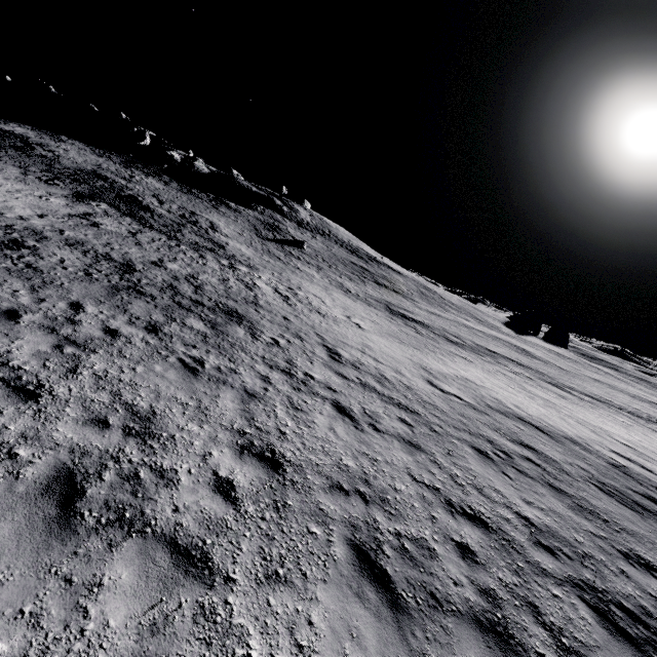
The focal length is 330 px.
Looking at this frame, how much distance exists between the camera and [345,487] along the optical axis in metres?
5.88

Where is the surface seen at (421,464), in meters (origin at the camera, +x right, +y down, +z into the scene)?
(2.12, 3.11, 7.50)

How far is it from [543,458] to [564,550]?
457 centimetres

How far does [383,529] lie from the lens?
5.29 m

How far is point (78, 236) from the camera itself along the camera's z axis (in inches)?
647

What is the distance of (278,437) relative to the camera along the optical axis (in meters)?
6.56

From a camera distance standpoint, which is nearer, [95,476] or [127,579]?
[127,579]

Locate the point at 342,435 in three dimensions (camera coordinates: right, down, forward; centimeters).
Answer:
(32, 245, 749)

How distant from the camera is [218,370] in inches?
332

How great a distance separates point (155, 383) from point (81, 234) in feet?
48.9

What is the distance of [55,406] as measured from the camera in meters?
5.30

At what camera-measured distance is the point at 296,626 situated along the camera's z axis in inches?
140

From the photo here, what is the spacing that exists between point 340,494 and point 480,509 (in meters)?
3.14

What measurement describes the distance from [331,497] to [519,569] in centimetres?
339

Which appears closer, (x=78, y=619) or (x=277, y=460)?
(x=78, y=619)

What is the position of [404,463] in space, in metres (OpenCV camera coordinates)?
(1.70, 3.00, 7.30)

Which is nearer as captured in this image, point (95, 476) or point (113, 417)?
point (95, 476)

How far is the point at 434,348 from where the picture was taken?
72.9 feet

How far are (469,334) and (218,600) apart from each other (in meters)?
36.7

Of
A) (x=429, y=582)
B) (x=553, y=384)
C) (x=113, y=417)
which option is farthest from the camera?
(x=553, y=384)

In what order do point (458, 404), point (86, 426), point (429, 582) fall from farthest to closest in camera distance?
point (458, 404), point (86, 426), point (429, 582)

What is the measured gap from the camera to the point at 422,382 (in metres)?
13.8

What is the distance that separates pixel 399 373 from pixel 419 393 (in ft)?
5.92
